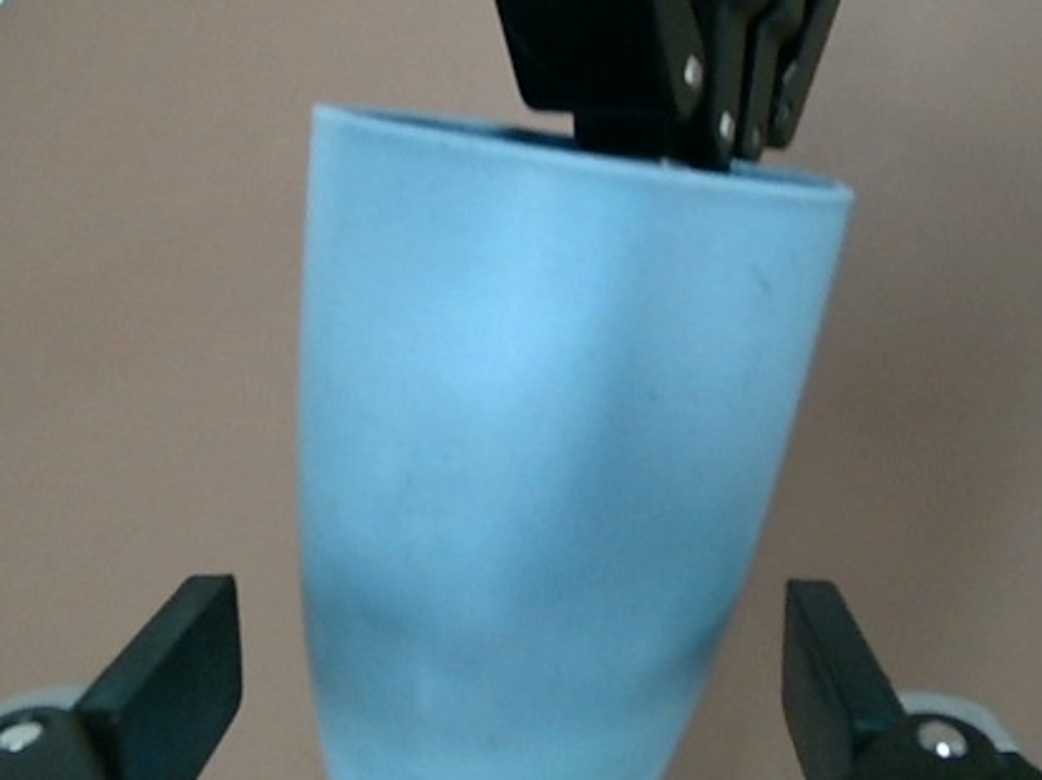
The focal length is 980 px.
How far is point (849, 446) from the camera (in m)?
0.464
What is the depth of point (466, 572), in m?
0.139
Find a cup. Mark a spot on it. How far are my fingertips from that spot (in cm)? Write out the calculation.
Where the fingertips would meet: at (510, 641), depth ≈ 16.4 cm
Cup: at (560, 338), depth ≈ 12.8 cm
Forward = object depth − fingertip depth = 12.8 − 16.4 = -3.6 cm
Right of the fingertips ≈ 0.9 cm
Down from the fingertips ≈ -5.4 cm
Distance = √(forward² + right² + down²) = √((-3.6)² + 0.9² + (-5.4)²) = 6.6 cm
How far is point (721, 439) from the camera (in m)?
0.142
